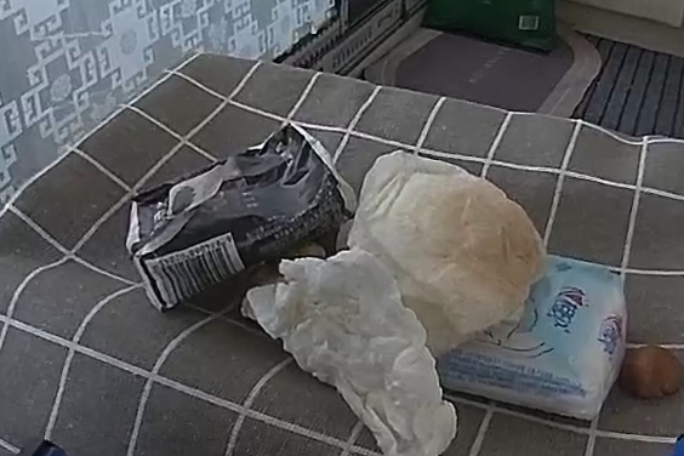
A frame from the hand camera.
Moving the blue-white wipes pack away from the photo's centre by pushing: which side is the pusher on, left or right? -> left
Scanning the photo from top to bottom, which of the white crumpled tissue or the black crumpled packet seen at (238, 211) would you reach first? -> the black crumpled packet
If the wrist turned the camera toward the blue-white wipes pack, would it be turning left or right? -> right
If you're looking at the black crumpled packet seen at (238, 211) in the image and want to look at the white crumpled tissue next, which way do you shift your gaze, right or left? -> right
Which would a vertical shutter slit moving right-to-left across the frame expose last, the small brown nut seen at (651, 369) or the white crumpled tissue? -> the white crumpled tissue
